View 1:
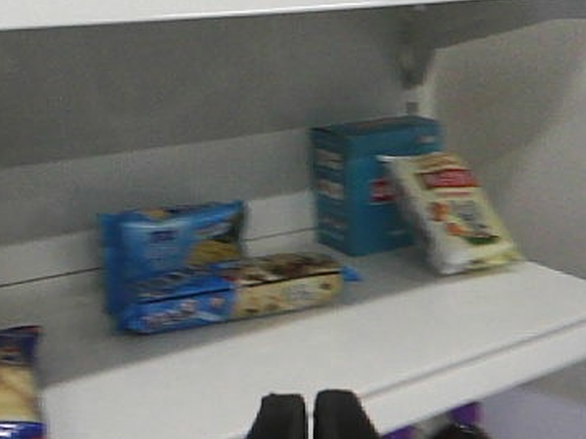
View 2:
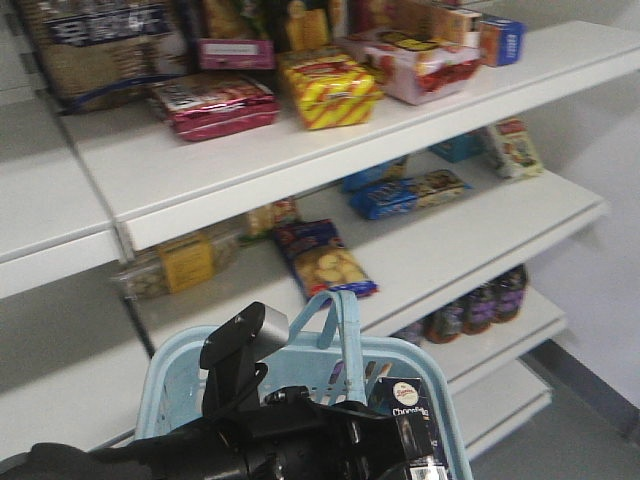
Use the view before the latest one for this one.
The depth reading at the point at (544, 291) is 829 mm.
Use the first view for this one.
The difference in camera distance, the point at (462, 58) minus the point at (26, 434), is 516 mm.
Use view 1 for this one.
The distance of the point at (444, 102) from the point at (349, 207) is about 243 mm.
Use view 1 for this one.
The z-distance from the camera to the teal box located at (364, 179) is 916 mm.
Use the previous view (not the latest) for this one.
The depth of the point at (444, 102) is 1069 mm.
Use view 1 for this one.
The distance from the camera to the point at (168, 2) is 463 mm.
